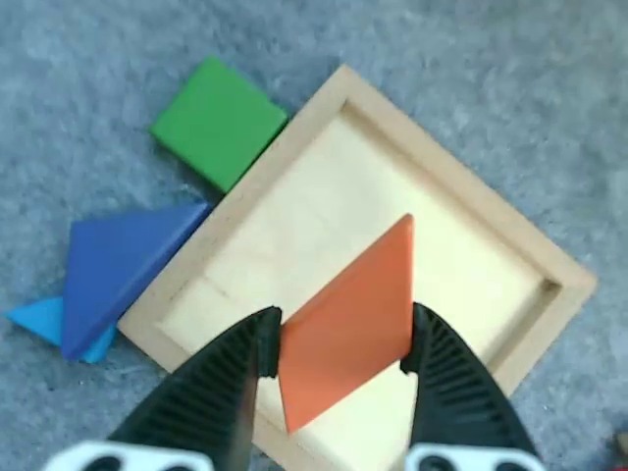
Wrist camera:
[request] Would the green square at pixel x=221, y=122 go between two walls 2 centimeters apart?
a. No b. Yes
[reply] a
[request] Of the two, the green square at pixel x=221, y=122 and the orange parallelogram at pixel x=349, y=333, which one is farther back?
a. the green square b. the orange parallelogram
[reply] a
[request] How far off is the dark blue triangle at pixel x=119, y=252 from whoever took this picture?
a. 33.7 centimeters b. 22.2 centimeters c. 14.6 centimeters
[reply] c
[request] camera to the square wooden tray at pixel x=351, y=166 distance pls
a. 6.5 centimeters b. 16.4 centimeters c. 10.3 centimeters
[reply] b
